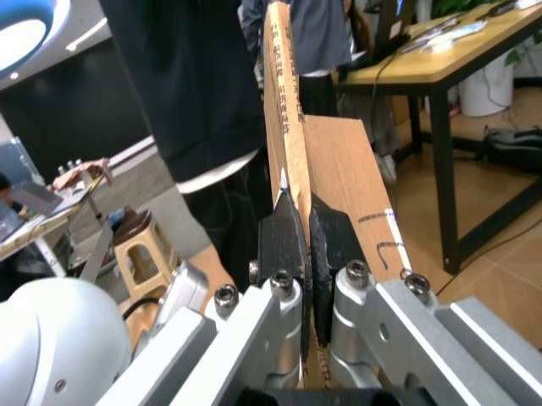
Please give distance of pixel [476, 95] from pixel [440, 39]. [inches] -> About 47.5 in, straight-line.
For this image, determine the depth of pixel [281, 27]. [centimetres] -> 14.7 cm or so.
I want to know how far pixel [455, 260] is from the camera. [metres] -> The depth is 1.257 m.
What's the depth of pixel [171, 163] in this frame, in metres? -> 0.683 m, roughly.
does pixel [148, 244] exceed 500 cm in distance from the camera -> No.
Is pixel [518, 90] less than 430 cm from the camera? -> Yes.
